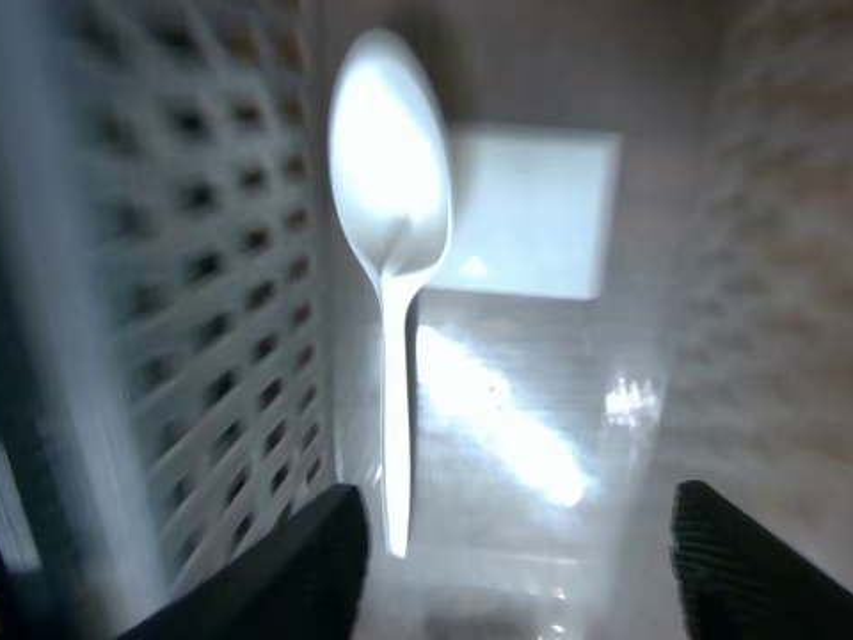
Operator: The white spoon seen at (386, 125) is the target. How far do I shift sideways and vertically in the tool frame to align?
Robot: Left by 3.4 cm, up by 5.3 cm
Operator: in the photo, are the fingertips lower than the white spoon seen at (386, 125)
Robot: Yes
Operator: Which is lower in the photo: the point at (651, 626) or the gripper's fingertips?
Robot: The point at (651, 626)
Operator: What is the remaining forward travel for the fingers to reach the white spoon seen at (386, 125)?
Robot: 9.3 cm
